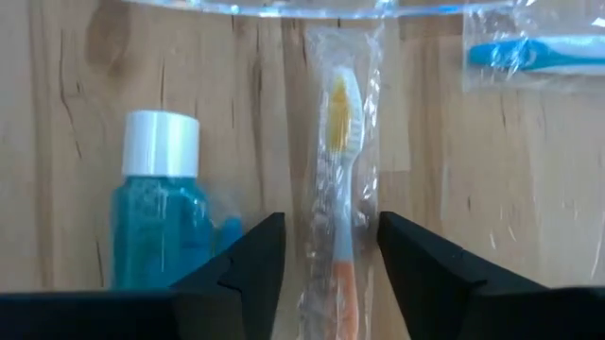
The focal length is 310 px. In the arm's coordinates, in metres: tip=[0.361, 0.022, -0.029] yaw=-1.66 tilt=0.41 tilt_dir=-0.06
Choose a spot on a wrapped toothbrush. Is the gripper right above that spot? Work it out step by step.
Wrapped toothbrush: at (338, 179)
Spot straight below the gripper: (337, 221)
Error right in the picture ≈ -0.001 m
Error up in the picture ≈ 0.015 m
Picture right, in the arm's axes = (cos(yaw), sin(yaw)) = (cos(-1.66), sin(-1.66)) = (-0.089, -0.996)
Picture up, in the arm's axes = (-sin(yaw), cos(yaw)) = (0.996, -0.089)
Move = error right × picture right + error up × picture up = -0.001 × (-0.089, -0.996) + 0.015 × (0.996, -0.089) = (0.015, 0.000) m
New position = tip + move = (0.361, 0.022) + (0.015, 0.000) = (0.376, 0.022) m
Distance to move = √(0.015² + 0.000²) = 0.015 m
Lined up (within 0.02 m)? 0.015 < 0.02, so yes
